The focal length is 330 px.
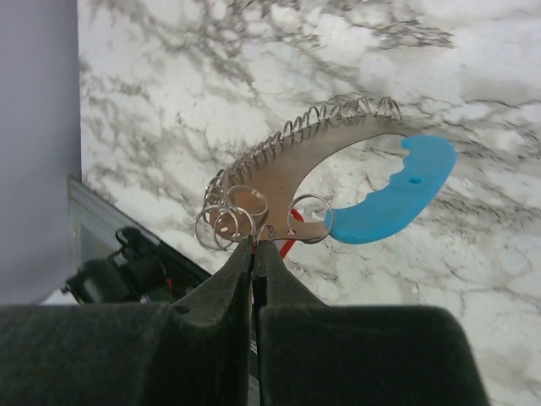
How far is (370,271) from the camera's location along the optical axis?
0.37 metres

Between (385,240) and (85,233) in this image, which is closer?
(385,240)

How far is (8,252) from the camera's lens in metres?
0.65

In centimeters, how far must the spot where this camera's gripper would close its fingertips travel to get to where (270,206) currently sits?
2.6

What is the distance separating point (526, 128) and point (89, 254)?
78.7 centimetres

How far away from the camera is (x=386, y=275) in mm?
361

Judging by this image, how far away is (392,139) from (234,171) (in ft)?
0.66

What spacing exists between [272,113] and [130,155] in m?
0.29

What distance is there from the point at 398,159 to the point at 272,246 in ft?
0.77

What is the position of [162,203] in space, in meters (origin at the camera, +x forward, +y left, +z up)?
(0.540, 0.177, 0.002)

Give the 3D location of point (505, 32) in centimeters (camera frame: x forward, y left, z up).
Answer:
(25.2, -17.9, 13.2)

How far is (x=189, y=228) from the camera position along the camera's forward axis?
52.0cm

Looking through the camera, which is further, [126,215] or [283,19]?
[126,215]

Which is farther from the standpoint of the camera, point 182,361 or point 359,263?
point 359,263

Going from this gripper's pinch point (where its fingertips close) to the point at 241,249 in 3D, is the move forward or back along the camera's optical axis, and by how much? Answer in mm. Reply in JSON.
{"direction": "back", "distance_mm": 22}

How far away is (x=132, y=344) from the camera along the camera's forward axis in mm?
31

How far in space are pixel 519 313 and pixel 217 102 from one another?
0.39 meters

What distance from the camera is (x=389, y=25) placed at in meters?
0.29

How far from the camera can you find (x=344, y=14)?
31.2 cm

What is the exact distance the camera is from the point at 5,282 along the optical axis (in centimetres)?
67.5

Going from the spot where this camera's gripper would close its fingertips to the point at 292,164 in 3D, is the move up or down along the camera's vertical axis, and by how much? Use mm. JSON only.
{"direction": "up", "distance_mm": 40}

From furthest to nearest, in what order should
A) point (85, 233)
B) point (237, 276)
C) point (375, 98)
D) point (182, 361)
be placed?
point (85, 233) → point (375, 98) → point (237, 276) → point (182, 361)

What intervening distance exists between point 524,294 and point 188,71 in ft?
1.45

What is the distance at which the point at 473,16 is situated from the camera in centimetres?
26.0

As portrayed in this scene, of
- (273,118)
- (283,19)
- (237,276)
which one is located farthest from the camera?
(273,118)

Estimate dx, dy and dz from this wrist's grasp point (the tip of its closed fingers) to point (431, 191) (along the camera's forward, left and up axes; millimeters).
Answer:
(22, -89, 25)

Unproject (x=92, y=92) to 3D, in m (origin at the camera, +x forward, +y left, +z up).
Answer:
(0.562, 0.306, 0.191)
